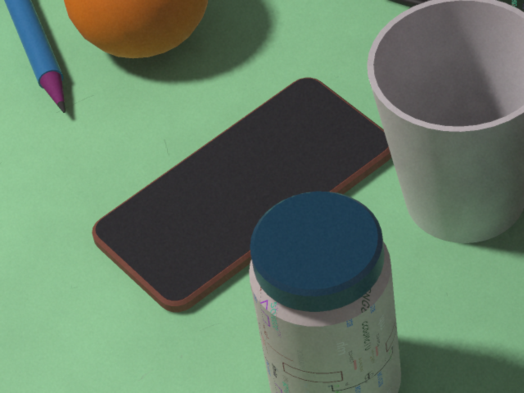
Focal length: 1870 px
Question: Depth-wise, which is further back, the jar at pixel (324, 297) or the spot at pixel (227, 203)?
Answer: the spot at pixel (227, 203)

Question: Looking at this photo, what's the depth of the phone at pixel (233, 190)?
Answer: approx. 94.1 cm

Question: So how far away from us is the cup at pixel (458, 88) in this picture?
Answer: approx. 91.9 cm

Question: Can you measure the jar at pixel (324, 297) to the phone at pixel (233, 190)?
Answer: approx. 18.1 cm

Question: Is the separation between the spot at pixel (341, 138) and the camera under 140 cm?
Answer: yes

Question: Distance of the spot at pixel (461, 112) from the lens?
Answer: approx. 93.0 cm

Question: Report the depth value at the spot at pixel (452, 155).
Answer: approx. 84.9 cm

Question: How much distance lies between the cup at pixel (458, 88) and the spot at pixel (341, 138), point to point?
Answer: approx. 7.1 cm

